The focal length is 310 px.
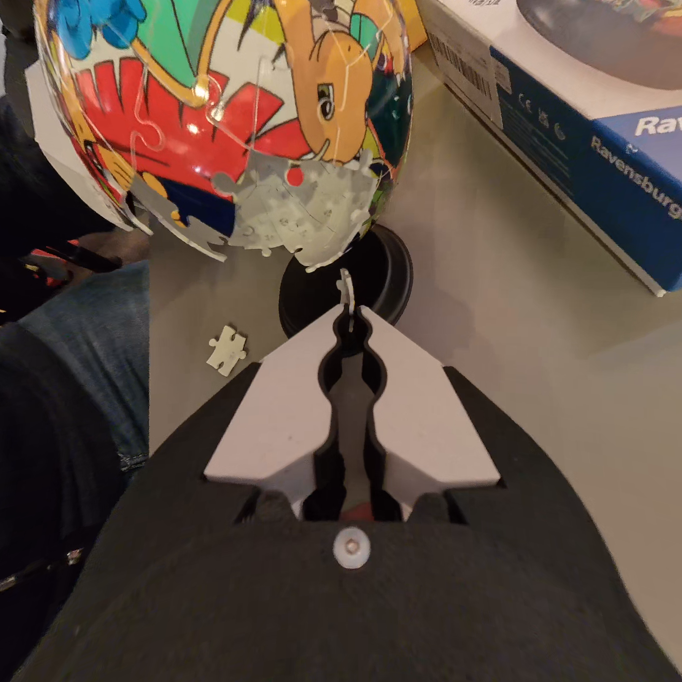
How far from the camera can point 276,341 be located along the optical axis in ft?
0.662

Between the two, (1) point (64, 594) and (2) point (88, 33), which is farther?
(1) point (64, 594)

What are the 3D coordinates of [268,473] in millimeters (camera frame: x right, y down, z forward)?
(-15, 28, 65)

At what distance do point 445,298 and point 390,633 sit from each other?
13.9 cm

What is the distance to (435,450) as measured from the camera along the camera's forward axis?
70 millimetres

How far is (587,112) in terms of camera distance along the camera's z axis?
94mm

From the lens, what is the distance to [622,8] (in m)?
0.095

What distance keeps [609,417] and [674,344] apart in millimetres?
36

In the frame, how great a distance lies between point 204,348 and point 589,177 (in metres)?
0.239

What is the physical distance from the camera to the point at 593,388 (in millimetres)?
117

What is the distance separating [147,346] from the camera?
0.342 m

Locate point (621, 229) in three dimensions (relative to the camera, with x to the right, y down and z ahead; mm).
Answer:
(104, -42, 110)

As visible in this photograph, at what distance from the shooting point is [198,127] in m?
0.073

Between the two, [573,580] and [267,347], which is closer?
[573,580]

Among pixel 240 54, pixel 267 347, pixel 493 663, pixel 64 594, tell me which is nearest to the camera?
pixel 493 663

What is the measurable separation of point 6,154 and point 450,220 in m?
0.320

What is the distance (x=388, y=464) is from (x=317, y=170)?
0.258 feet

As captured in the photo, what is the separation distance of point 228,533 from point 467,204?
181mm

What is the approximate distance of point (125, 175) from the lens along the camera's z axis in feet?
0.276

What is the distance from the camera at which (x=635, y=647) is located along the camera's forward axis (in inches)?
1.67

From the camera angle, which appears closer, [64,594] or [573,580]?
[573,580]

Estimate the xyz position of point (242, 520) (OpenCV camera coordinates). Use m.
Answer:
(-0.019, 0.034, 0.059)

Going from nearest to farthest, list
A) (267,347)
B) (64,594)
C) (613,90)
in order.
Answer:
(613,90) < (267,347) < (64,594)
